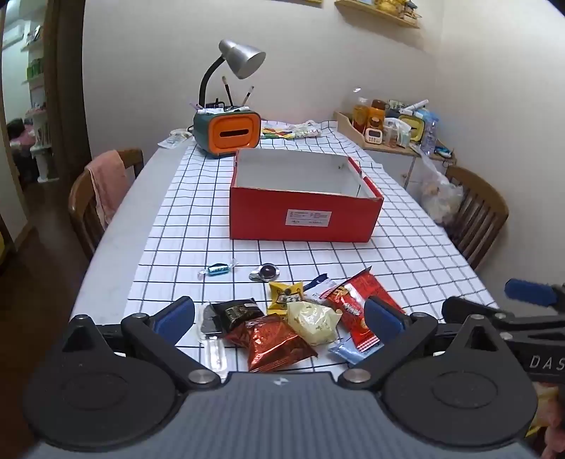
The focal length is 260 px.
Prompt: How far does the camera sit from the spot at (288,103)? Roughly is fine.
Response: Estimated at 46 inches.

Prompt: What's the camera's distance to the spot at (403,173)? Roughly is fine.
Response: Somewhere near 44 inches.

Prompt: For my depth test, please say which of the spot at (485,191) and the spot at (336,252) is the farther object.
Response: the spot at (485,191)

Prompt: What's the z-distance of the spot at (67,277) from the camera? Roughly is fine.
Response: Roughly 52 inches.

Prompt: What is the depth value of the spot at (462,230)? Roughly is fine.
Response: Around 43 inches.

